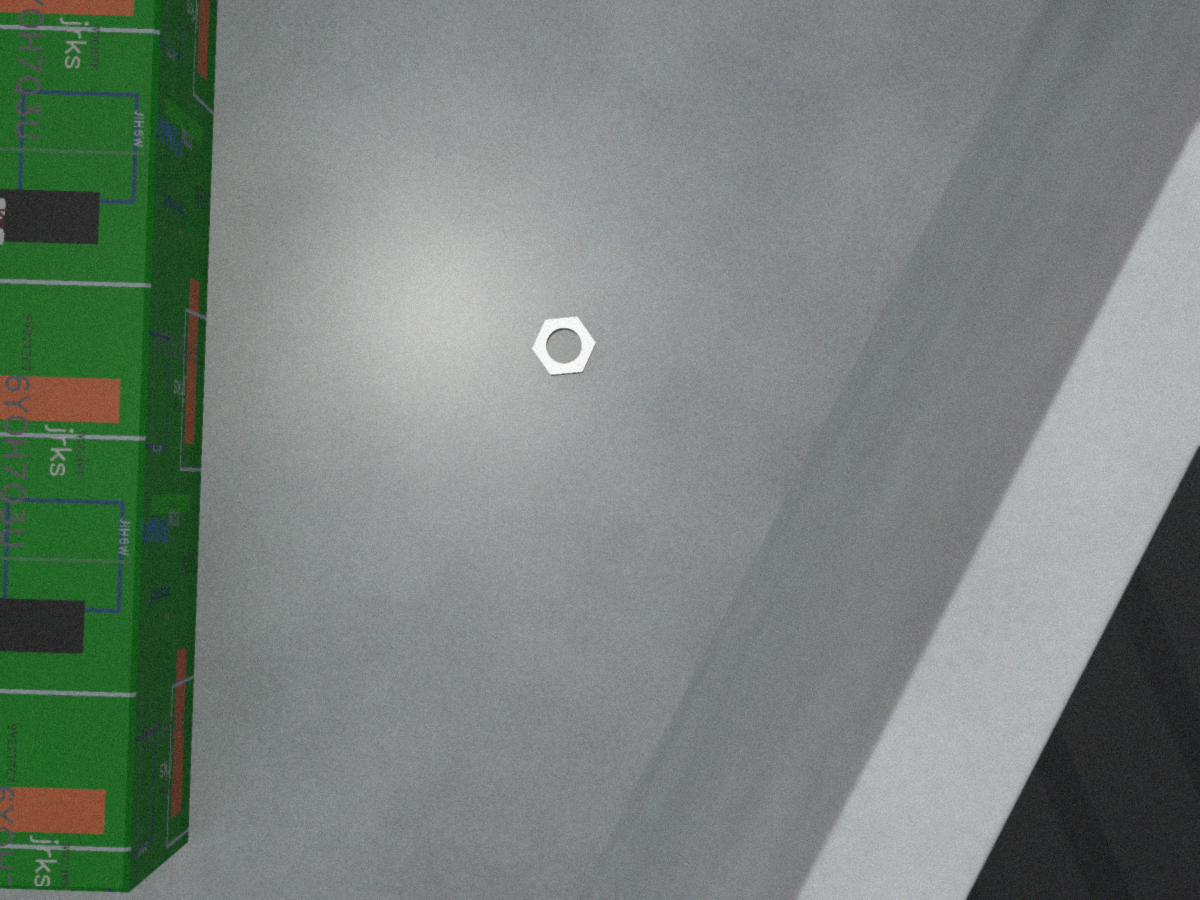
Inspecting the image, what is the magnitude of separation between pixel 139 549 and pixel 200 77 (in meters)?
0.085

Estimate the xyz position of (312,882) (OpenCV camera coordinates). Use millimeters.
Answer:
(-51, 77, 309)

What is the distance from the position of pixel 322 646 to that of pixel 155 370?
0.062 metres

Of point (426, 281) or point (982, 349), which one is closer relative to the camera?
point (982, 349)

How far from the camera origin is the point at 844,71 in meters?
0.312

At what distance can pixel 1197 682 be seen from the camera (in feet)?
1.026

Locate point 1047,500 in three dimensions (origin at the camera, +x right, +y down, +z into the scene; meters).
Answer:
(0.037, 0.004, 0.143)

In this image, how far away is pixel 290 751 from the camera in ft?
1.015

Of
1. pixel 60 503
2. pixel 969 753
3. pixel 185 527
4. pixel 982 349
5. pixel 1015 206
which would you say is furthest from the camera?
pixel 185 527

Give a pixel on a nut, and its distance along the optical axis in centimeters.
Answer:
(552, 329), 30.6 centimeters

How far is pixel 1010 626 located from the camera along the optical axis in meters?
0.143

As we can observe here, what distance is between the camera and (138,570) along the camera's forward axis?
27.1cm

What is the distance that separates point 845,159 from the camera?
311mm

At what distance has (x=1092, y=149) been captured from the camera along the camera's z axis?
0.609 feet

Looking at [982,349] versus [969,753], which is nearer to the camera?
[969,753]

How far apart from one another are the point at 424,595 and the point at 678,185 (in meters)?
0.086

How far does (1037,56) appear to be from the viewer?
27.7 centimetres

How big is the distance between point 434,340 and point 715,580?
66mm
